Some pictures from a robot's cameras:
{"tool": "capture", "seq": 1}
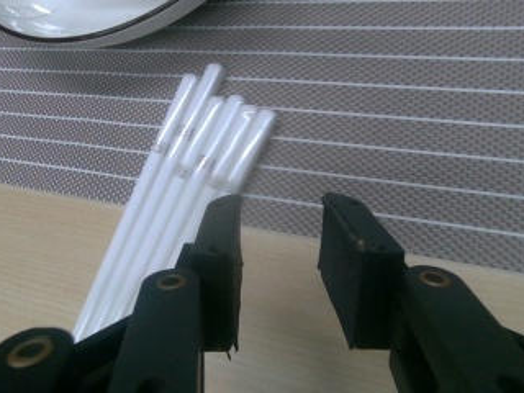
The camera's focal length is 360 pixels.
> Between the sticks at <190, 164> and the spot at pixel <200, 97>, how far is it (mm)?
30
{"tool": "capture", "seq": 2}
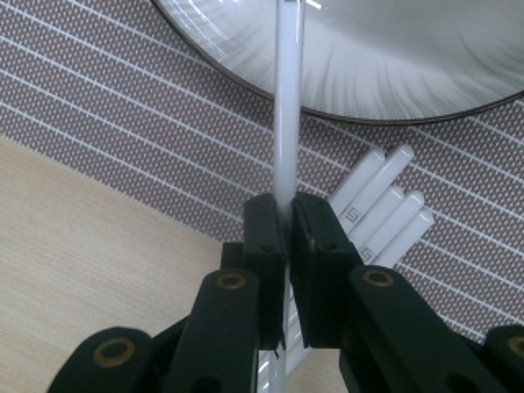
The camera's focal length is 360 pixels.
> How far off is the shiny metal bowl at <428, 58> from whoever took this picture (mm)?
128
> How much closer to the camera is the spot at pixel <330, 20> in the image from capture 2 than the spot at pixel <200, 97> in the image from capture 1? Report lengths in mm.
21
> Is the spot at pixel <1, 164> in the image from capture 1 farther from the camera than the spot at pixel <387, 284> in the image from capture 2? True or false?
True
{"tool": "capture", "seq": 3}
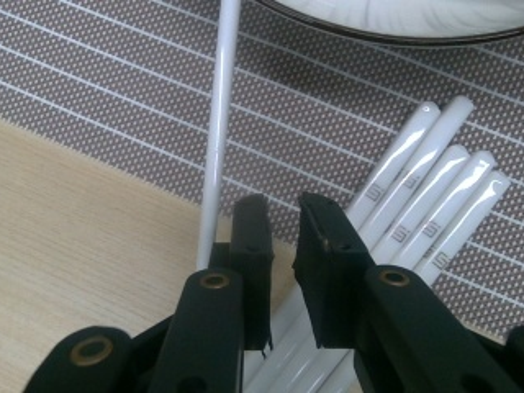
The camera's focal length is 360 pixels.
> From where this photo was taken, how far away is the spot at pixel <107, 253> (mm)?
131
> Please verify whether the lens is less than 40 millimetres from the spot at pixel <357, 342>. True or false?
False
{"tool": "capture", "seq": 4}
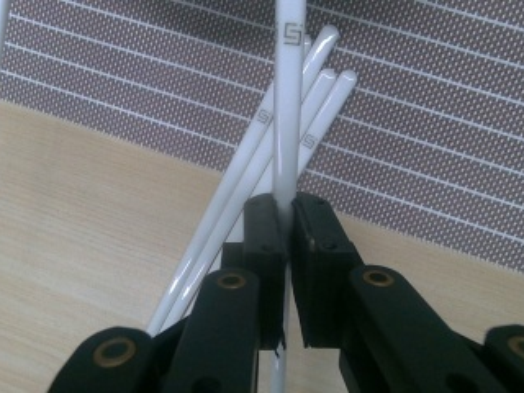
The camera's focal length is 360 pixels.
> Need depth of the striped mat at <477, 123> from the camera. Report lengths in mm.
146
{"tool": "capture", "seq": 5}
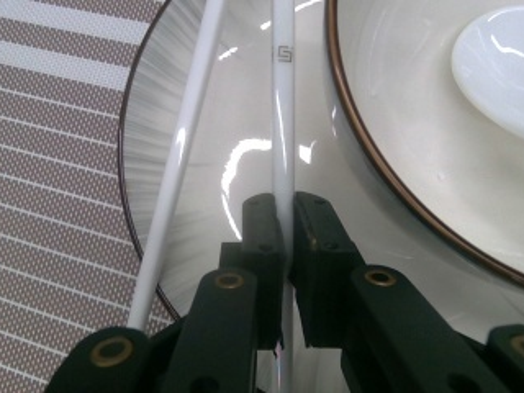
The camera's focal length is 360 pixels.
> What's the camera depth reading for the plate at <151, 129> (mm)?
126
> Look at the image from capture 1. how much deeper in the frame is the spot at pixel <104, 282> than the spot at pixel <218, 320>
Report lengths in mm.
75
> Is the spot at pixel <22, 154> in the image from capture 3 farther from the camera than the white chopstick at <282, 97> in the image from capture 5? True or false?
True
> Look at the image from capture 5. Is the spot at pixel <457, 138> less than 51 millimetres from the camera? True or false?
False
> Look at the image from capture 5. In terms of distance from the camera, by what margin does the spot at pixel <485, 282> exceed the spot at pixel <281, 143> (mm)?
33
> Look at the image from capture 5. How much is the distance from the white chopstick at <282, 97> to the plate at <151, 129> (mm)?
57
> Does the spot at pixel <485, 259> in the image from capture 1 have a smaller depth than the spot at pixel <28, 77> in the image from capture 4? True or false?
True
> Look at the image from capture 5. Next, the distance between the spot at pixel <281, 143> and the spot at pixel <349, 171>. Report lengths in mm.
52
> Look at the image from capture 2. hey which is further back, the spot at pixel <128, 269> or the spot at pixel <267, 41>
spot at pixel <128, 269>
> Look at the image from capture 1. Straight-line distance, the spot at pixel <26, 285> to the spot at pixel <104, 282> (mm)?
47
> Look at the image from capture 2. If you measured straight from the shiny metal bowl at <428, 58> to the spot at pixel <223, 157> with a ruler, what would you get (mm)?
85
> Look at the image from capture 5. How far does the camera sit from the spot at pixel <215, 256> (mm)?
130
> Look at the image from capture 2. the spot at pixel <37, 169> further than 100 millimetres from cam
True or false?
True
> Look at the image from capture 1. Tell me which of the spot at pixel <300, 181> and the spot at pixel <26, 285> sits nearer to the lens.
spot at pixel <300, 181>
